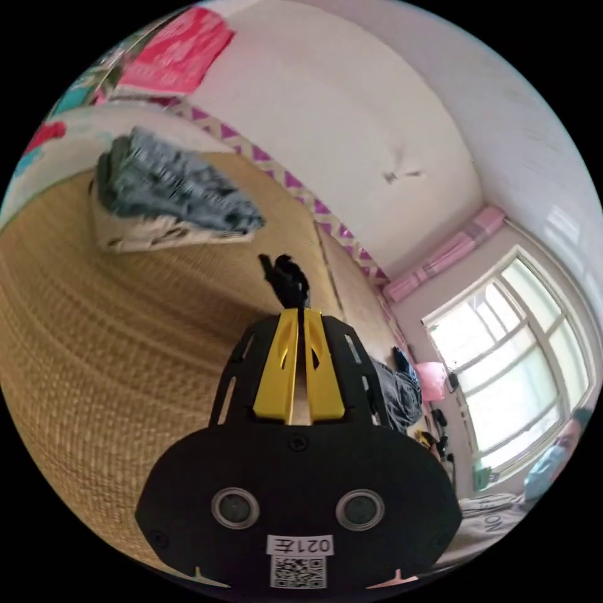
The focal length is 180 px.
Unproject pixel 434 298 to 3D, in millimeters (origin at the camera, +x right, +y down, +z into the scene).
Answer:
(2195, -152, 2495)

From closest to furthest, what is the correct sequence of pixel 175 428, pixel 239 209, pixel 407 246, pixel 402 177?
pixel 175 428 → pixel 239 209 → pixel 402 177 → pixel 407 246

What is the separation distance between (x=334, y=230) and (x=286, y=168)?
1.17 metres

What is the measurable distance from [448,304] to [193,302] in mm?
3264

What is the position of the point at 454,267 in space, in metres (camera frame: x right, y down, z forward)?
(2.642, -0.699, 2.380)

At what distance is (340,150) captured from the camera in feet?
5.61

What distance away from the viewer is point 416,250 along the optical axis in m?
2.80

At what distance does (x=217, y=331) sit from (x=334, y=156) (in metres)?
2.52

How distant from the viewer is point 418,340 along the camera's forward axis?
242.5 cm

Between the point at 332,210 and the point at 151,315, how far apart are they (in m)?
2.64

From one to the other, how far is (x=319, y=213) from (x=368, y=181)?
860 millimetres

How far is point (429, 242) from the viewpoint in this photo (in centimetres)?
264.7

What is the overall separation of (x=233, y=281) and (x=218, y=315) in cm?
14.7

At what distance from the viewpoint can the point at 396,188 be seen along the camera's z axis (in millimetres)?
2040

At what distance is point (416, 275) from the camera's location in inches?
106.47

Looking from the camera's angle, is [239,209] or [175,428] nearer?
[175,428]

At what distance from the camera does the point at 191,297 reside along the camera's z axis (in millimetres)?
377

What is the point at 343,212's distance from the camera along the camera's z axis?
2387mm

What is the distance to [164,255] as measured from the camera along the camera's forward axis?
36.2 cm

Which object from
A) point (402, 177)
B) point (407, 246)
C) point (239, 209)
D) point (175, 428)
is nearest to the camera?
point (175, 428)

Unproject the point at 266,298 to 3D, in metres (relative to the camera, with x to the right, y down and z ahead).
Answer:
(-0.130, -0.031, 0.599)

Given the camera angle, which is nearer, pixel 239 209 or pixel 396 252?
pixel 239 209
